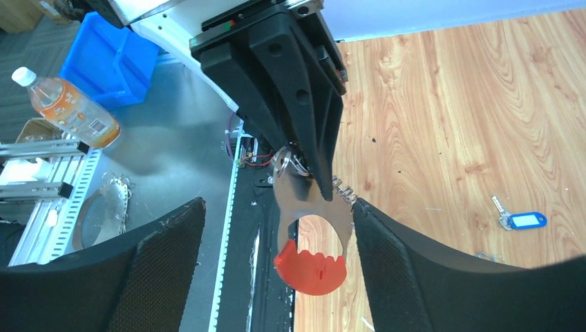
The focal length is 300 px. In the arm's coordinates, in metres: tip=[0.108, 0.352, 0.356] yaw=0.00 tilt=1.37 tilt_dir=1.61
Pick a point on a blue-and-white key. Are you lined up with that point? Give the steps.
Blue-and-white key: at (531, 219)
Going straight down, the gripper lands at: (330, 284)
Gap right in the picture ~ 0.289 m
Gap up in the picture ~ 0.076 m
Picture right, in the arm's axes = (cos(yaw), sin(yaw)) = (cos(0.00), sin(0.00)) = (1.000, 0.000)
Picture up, in the arm's axes = (-sin(yaw), cos(yaw)) = (0.000, 1.000)
Move = gap right * picture right + gap up * picture up = 0.289 * (1.000, 0.000) + 0.076 * (0.000, 1.000) = (0.289, 0.076) m
Target = tip + move = (0.108, 0.352) + (0.289, 0.076) = (0.397, 0.428) m
Length of the move = sqrt(0.289**2 + 0.076**2) = 0.299 m
Lined up (within 0.02 m)? 0.299 >= 0.02, so no
